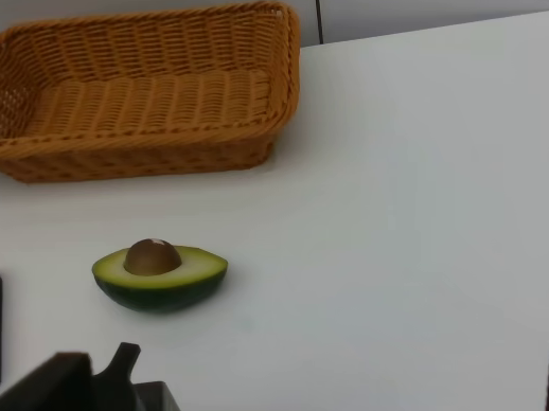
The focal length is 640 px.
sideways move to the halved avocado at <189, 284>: Left by 7.8 centimetres.
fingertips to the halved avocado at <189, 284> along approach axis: 28.4 centimetres.
